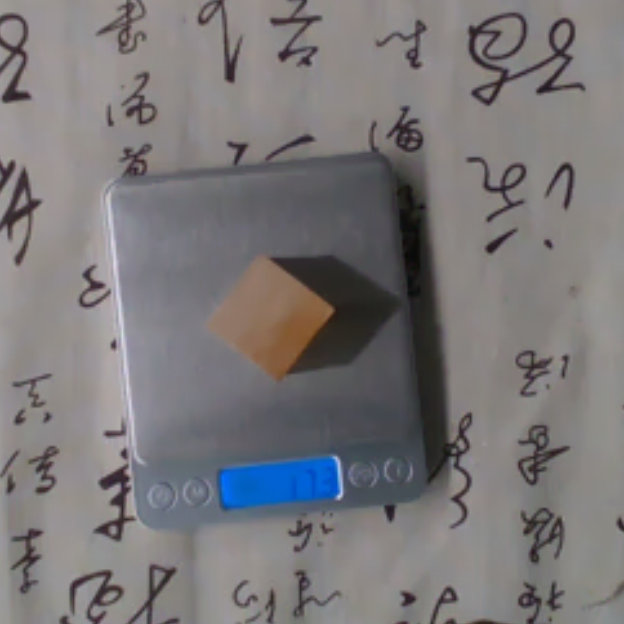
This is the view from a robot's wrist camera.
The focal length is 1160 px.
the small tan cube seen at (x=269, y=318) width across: 1.2 inches
